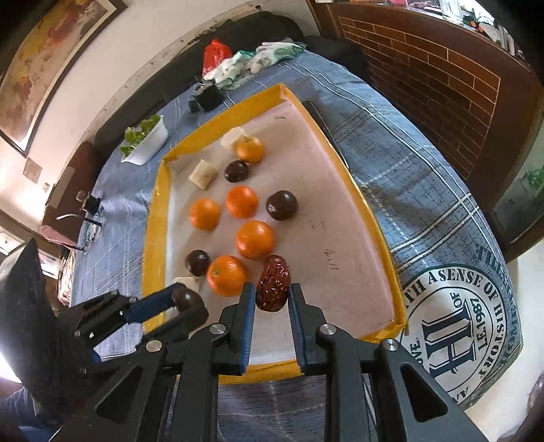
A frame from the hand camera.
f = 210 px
- Looking at this photo, what's the depth of the point at column 204, row 152 in millimetres?
- approx. 313 millimeters
- Depth reading at the point at column 300, row 307 in millimetres?
- approx. 96 millimeters
- Guess how far the point at column 324, row 161 is from the lens. (in millimetres)
- approx. 204 millimeters
- Compare the depth of the point at column 205, row 260 and the point at column 317, row 243. Which is farther?
- the point at column 205, row 260
- please estimate depth for the point at column 445, row 242
(in millimetres)
- approx. 128 millimeters
- Camera-to-point at column 411, row 117 range in millimetres?
- approx. 713 millimeters
